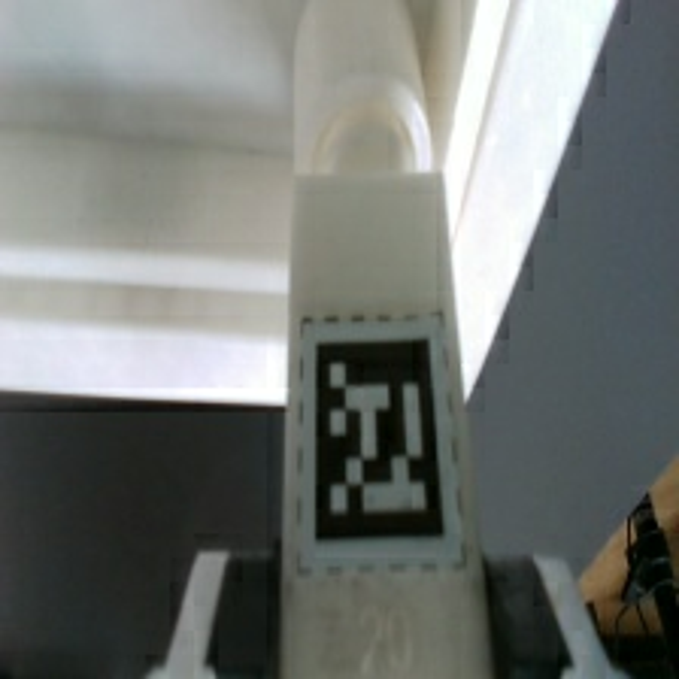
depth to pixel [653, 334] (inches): 7.9
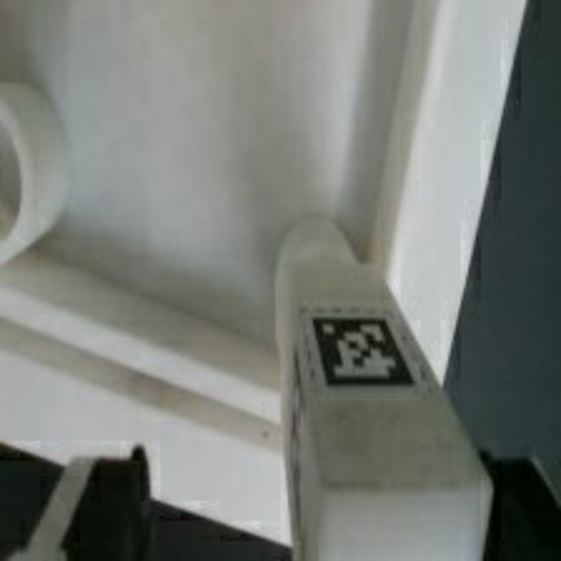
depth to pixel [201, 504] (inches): 5.9
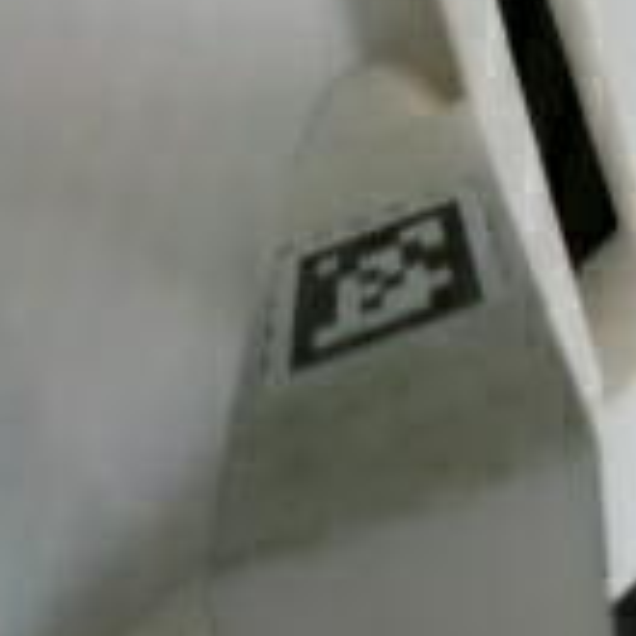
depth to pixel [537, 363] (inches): 2.9
